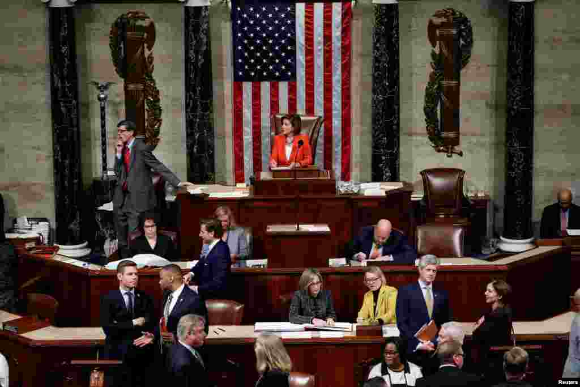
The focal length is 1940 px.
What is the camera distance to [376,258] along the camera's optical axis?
68.0 feet

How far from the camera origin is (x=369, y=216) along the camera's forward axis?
78.9ft

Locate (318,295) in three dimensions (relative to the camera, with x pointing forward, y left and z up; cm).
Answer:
(1742, -26, -92)

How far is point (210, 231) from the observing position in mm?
18062

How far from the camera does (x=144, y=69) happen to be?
1113 inches

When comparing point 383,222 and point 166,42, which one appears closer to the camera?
point 383,222

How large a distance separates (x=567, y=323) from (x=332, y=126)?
11.4m

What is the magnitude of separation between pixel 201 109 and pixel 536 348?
1229 cm

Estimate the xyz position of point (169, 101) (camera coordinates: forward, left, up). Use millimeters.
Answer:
(28594, 1782, 1352)

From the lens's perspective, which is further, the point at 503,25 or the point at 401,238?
the point at 503,25

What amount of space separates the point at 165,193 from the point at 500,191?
5017 millimetres

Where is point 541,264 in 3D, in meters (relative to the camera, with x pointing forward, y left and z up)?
(20.69, -2.68, -0.76)

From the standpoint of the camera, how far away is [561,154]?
1120 inches

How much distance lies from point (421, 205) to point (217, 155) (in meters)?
3.68

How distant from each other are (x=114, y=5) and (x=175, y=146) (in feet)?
7.56

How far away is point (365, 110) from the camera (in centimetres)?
2853

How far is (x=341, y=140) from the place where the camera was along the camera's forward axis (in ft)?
93.5

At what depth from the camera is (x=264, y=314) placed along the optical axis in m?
19.8

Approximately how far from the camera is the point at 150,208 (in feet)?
74.2

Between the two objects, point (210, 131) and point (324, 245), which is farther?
point (210, 131)

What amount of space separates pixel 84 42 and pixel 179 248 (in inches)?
205
